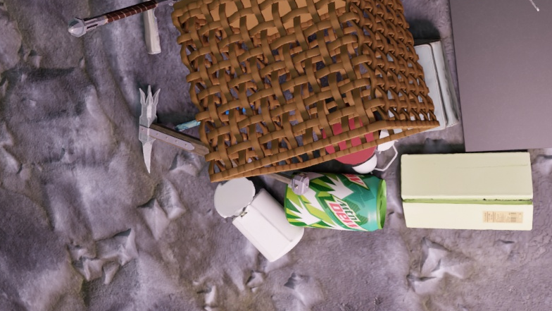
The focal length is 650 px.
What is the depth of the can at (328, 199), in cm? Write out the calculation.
Edge pixels: (284, 198), (386, 204)
Actual size across the view ≈ 15.5 cm
Apparent size = sqrt((386 - 284)^2 + (204 - 198)^2) = 102 px
Distance from the camera = focal length * actual size / apparent size = 650 * 15.5 / 102 = 98.8 cm
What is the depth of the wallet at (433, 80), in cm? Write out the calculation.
Edge pixels: (428, 40), (445, 128)
Actual size across the view ≈ 12.8 cm
Apparent size = sqrt((445 - 428)^2 + (128 - 40)^2) = 90 px
Distance from the camera = focal length * actual size / apparent size = 650 * 12.8 / 90 = 92.4 cm
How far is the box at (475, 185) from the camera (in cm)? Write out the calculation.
Edge pixels: (400, 190), (533, 190)
Actual size across the view ≈ 19.4 cm
Apparent size = 533 - 400 = 133 px
Distance from the camera = focal length * actual size / apparent size = 650 * 19.4 / 133 = 94.8 cm
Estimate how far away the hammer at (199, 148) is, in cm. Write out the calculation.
Edge pixels: (140, 88), (304, 188)
Actual size across the view ≈ 29.8 cm
Apparent size = sqrt((304 - 140)^2 + (188 - 88)^2) = 192 px
Distance from the camera = focal length * actual size / apparent size = 650 * 29.8 / 192 = 100.9 cm
